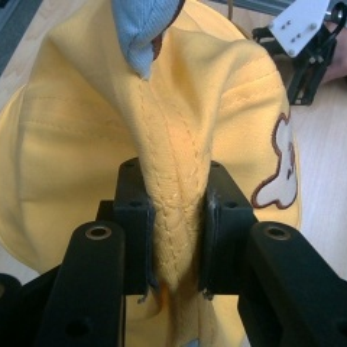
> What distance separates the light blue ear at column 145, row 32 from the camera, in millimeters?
76 mm or so.
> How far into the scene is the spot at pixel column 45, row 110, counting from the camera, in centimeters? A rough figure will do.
It's roughly 14 cm from the lens.
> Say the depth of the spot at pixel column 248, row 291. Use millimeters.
About 77 mm.
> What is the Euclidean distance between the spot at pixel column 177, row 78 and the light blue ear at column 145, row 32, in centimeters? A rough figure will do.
Best guess: 3 cm.
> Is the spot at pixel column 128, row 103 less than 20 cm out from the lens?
Yes
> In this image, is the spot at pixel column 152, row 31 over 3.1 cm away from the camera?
Yes
